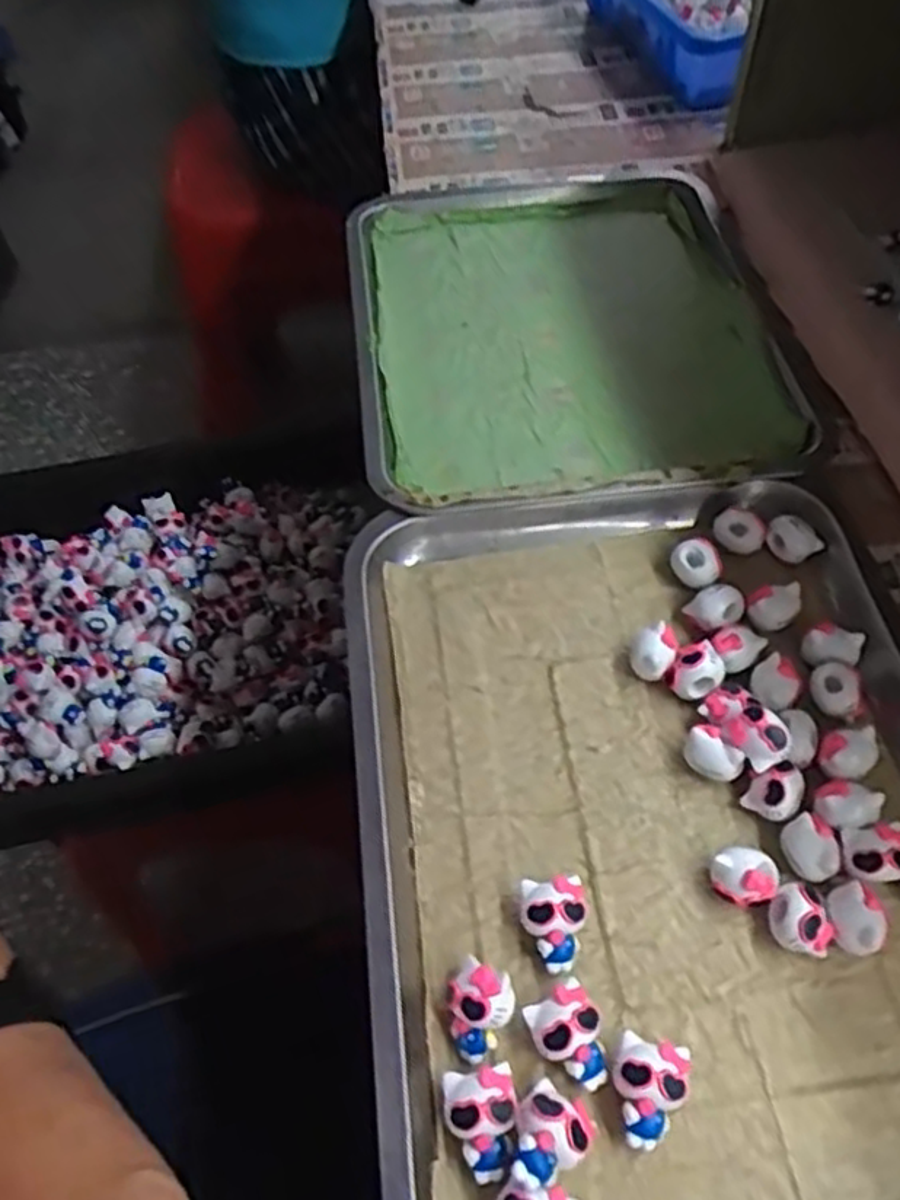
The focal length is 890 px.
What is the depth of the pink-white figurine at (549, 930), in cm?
35.1
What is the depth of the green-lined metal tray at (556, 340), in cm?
59.2
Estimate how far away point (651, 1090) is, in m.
0.306
